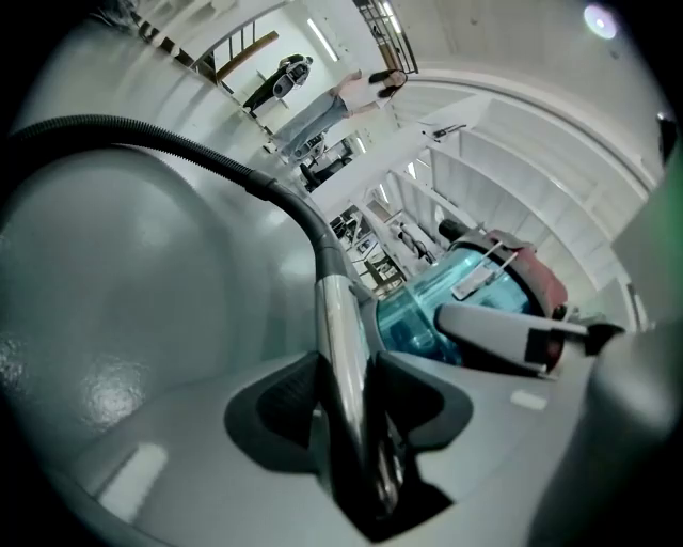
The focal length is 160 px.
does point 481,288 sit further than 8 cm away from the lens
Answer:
Yes
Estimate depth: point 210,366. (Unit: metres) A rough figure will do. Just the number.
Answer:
0.10
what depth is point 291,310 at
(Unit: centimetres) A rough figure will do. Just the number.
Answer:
25
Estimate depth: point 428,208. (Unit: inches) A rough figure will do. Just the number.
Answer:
43
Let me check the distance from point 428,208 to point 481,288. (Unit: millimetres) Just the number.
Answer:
1127
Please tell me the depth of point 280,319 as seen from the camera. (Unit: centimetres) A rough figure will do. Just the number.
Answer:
22
